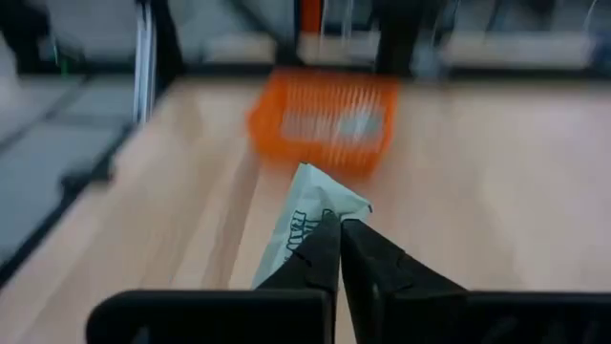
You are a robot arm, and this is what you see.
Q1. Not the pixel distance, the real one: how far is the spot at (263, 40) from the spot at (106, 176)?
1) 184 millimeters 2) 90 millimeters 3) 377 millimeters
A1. 3

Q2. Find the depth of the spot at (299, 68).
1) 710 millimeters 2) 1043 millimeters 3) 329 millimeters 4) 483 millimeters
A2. 4

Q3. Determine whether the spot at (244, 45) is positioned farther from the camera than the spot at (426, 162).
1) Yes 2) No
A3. 1

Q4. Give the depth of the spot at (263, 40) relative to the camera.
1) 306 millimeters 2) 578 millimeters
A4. 2

